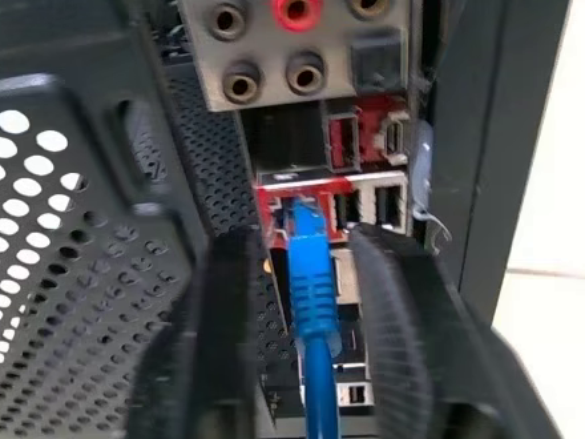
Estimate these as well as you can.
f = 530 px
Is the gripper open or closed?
The gripper looks partly open, with its dark fingers apart on either side of the cable.
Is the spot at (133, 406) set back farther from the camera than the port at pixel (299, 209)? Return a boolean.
False
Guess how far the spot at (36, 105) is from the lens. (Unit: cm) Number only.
8.6
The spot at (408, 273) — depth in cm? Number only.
8.1
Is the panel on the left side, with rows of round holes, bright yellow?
No, the panel with rows of round holes is black.
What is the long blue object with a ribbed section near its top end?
It is a network cable with a blue connector boot.
